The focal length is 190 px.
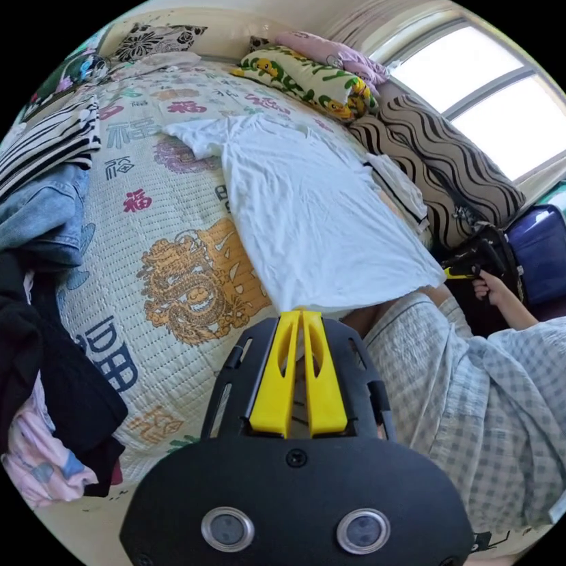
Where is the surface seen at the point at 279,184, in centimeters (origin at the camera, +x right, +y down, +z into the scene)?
(-1.0, -20.6, 37.4)

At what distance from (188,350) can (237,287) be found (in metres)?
0.10

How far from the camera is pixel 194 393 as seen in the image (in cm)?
18.0

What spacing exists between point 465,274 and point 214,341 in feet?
2.90

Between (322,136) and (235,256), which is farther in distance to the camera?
(322,136)

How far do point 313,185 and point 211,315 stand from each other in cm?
37.1

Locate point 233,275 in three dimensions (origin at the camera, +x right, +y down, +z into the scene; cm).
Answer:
(-6.9, -1.1, 26.1)

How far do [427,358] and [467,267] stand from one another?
2.113ft

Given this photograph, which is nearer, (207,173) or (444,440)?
(444,440)

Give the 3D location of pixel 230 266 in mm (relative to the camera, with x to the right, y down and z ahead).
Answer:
(-74, -24, 266)

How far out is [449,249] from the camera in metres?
0.80

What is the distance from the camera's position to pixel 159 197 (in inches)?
10.22

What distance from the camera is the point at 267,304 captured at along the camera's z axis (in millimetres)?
260

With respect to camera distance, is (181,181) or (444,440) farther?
(181,181)

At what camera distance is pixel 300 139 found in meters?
0.54

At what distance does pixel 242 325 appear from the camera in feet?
0.77

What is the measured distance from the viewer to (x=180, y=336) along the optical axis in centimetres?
19.6

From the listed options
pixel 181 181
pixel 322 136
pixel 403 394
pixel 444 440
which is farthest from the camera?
pixel 322 136

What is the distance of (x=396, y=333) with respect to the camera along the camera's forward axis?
0.985 ft

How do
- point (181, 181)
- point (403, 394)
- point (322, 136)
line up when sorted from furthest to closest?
1. point (322, 136)
2. point (181, 181)
3. point (403, 394)

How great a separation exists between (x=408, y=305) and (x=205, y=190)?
437mm

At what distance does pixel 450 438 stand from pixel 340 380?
0.24 meters

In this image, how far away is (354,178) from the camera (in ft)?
1.82
